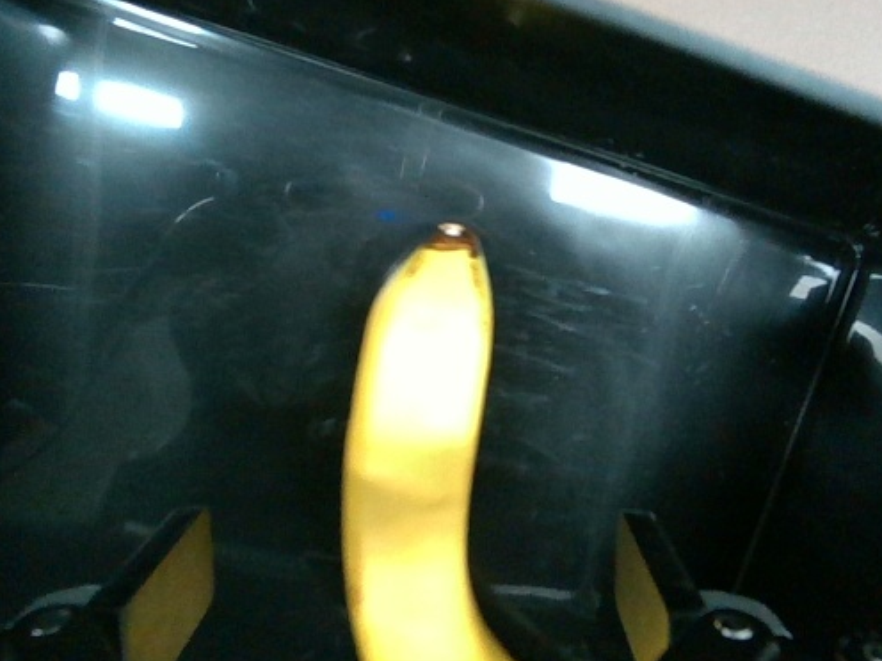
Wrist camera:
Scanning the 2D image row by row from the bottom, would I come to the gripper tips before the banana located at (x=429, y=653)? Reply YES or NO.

NO.

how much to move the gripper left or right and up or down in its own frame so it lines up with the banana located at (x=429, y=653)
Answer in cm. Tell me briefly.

Go 0.2 centimeters right and 4.5 centimeters down.

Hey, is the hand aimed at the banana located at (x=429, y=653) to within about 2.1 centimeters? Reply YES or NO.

NO

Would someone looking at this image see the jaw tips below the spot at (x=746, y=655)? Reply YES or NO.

NO.

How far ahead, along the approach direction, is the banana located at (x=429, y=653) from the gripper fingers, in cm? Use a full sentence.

The forward offset of the banana located at (x=429, y=653) from the gripper's fingertips along the tool axis is 2.8 centimeters.

